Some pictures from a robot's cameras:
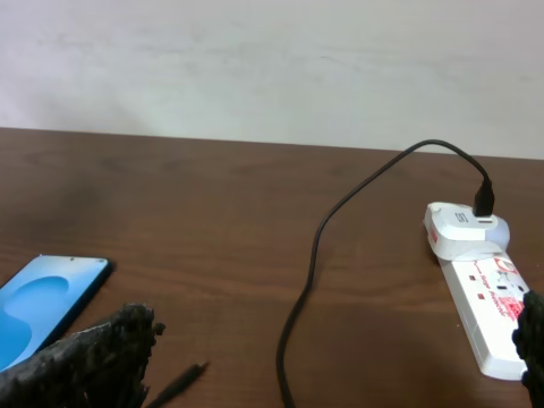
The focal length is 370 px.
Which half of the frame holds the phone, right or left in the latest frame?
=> Left
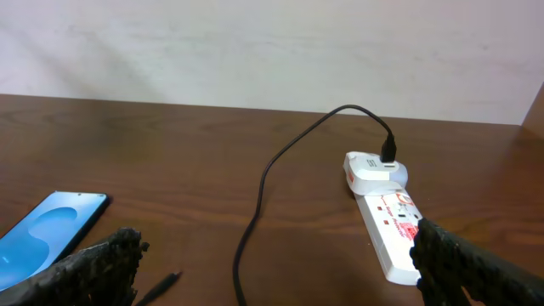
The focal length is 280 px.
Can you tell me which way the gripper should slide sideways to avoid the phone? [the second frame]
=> Right
